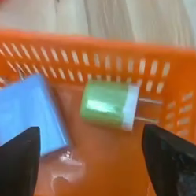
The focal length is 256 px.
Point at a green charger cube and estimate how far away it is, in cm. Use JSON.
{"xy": [108, 103], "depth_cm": 16.1}
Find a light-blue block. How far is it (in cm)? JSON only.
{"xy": [26, 113], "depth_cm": 17.2}
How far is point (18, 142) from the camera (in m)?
0.09
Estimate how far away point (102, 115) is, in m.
0.16
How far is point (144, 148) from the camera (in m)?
0.10
